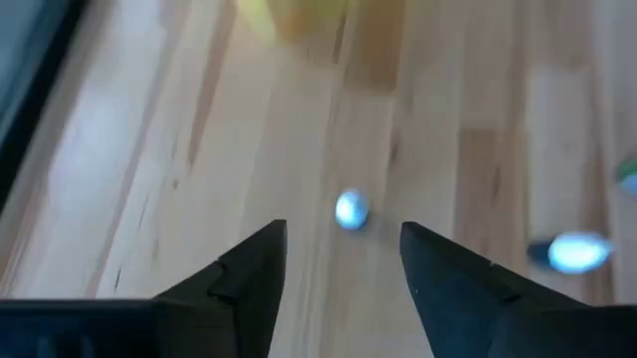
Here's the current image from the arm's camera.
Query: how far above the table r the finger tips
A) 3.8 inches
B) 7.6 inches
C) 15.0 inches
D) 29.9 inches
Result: A)
